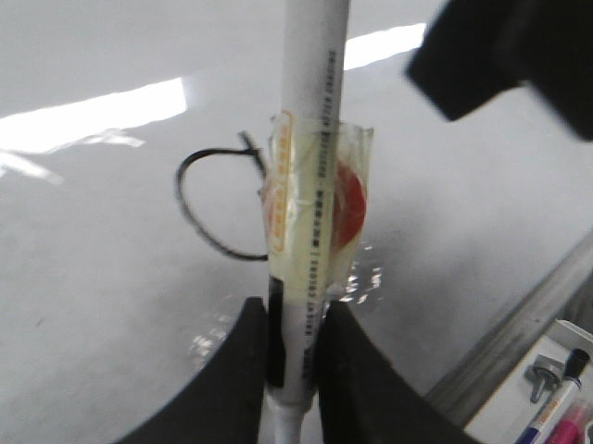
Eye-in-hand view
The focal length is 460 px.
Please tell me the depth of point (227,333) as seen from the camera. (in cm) I'd say 16.7 cm.
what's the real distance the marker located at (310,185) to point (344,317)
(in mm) Just about 32 mm.
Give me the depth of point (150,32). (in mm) Close to 202 mm.
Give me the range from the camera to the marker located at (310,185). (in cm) Roughly 9.0 cm from the viewpoint.
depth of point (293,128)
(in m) Around 0.087 m.
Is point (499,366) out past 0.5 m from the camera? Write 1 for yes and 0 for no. 0
